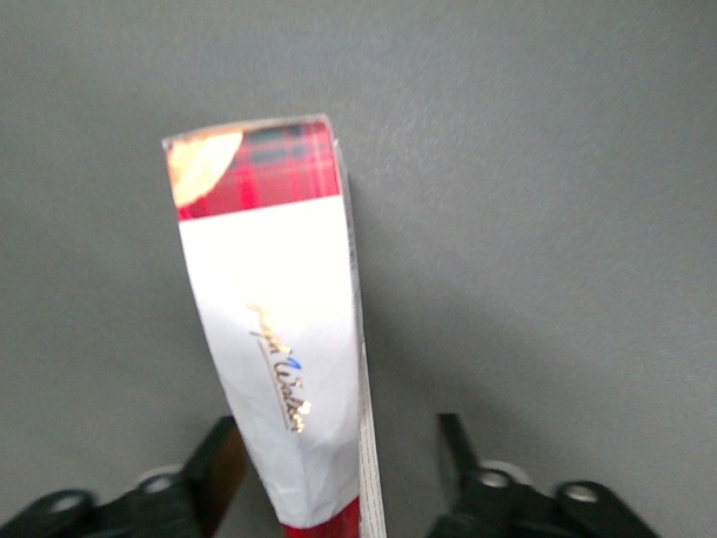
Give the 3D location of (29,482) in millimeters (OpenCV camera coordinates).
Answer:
(-147, 95, 204)

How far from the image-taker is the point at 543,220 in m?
0.18

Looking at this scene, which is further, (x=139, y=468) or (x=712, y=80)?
(x=139, y=468)

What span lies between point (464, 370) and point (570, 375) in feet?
0.14

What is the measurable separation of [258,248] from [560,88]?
0.14 metres

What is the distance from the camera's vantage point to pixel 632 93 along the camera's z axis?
176mm

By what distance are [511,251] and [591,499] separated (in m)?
0.10

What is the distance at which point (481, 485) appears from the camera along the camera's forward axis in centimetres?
10.5

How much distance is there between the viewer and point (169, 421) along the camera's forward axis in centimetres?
19.7

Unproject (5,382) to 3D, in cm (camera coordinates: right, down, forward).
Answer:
(-15.5, 5.0, 20.2)

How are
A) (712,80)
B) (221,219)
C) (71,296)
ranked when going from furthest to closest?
(71,296), (712,80), (221,219)

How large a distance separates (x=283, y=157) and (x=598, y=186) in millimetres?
140

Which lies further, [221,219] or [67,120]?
[67,120]

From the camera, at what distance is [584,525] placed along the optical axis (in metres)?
0.09

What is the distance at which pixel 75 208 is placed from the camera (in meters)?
0.20

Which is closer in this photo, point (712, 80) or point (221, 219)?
point (221, 219)

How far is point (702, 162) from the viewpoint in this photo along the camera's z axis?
175 millimetres

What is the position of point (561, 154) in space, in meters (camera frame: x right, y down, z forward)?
(0.080, -0.045, 0.179)

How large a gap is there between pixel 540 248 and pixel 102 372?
19.2 centimetres

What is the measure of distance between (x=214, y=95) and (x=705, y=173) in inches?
7.78

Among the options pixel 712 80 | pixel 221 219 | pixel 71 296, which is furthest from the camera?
pixel 71 296

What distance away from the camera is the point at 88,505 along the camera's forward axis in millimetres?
103

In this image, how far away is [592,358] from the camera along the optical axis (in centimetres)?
18.2
